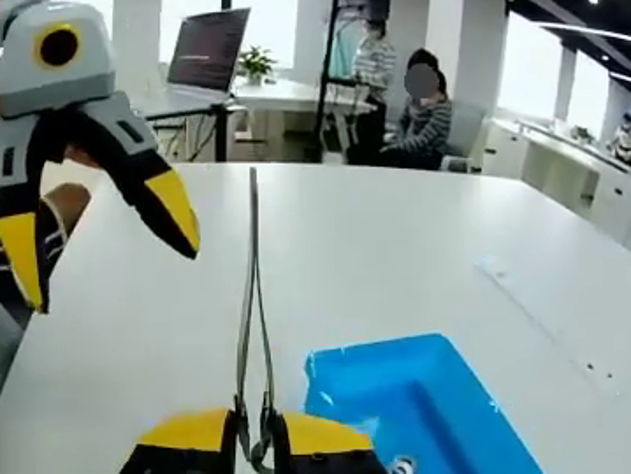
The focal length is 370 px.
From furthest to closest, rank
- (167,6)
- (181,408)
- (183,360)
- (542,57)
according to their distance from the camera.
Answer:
(542,57), (167,6), (183,360), (181,408)

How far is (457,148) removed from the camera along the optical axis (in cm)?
220.1

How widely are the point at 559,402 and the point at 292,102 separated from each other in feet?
7.101

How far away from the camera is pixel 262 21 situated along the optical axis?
3840 millimetres

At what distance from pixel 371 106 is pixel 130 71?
306.9 cm

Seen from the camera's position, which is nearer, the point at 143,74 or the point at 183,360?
the point at 183,360

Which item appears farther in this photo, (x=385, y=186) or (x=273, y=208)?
(x=385, y=186)

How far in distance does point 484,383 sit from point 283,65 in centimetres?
445.5

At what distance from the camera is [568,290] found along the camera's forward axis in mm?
489

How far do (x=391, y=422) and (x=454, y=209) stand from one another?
54.7 centimetres

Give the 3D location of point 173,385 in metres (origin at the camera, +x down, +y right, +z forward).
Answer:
(0.118, -0.109, 0.261)

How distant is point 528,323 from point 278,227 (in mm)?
370

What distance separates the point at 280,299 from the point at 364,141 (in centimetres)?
222.5

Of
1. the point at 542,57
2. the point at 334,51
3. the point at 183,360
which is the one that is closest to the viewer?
the point at 183,360

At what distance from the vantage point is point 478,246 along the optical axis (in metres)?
0.579

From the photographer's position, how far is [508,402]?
28.8cm

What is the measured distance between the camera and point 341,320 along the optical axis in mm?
370

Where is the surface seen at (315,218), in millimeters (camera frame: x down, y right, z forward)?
(-29, 0, 583)

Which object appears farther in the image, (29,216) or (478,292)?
(478,292)

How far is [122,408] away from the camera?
0.749 feet

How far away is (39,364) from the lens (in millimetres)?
238

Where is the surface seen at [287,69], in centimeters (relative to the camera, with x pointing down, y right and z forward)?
(-203.6, -28.8, 418.0)

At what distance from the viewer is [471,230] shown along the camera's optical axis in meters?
0.632
